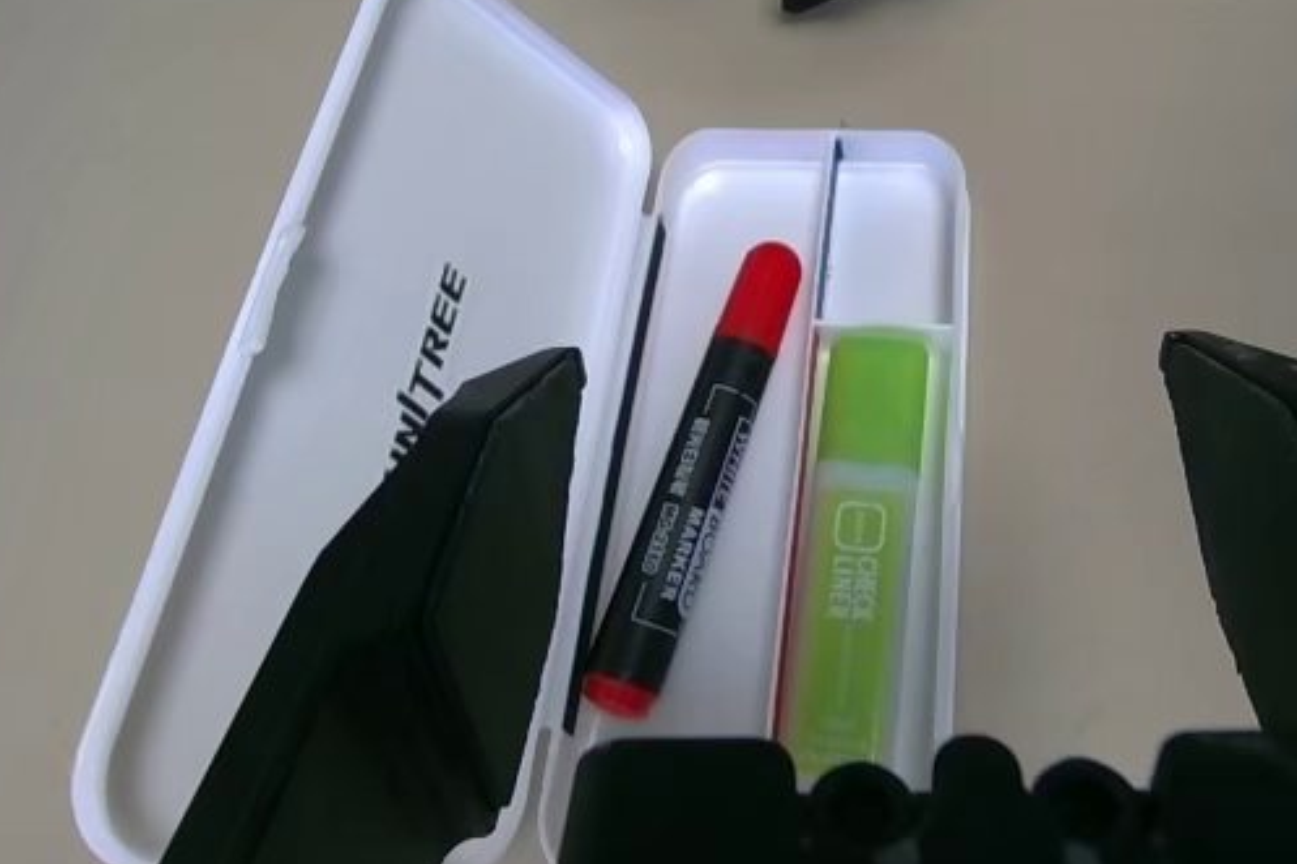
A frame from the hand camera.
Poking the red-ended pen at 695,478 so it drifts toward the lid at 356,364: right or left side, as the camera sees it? Right
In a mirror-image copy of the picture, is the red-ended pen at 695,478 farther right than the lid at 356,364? No
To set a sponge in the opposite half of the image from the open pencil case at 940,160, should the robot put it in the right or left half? Left
